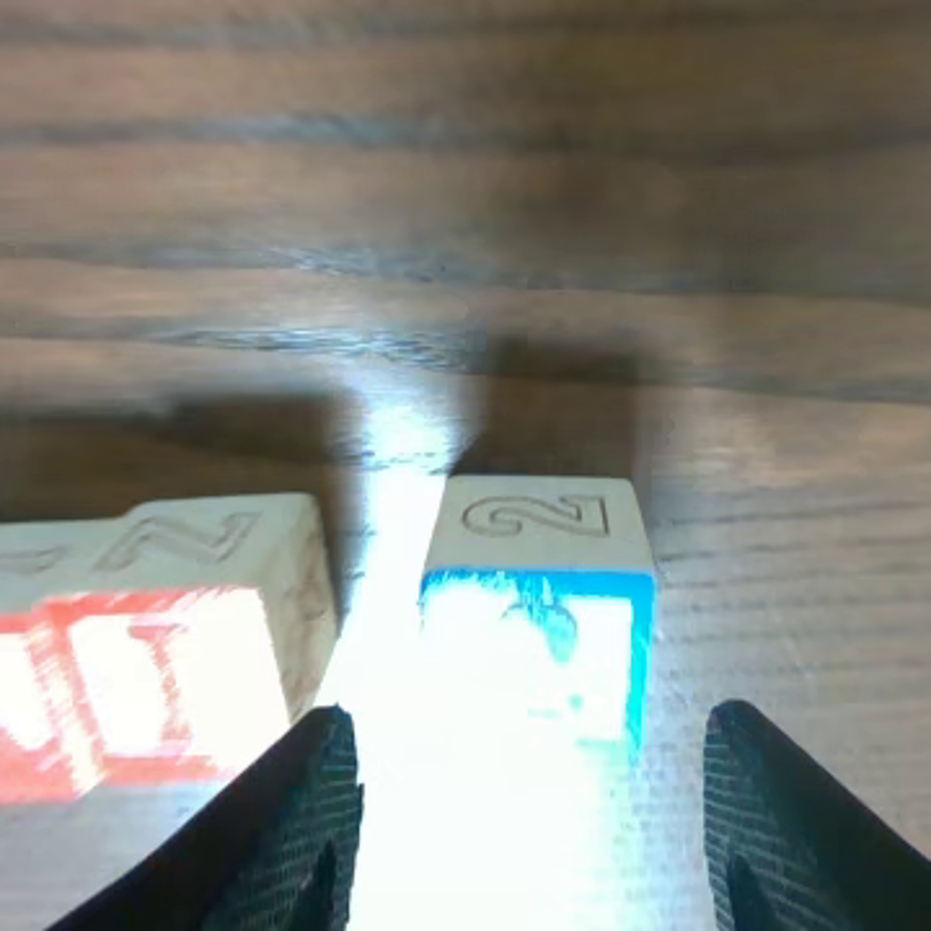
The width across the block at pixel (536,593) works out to 0.03 meters.
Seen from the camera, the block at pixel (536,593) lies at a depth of 0.10 meters.
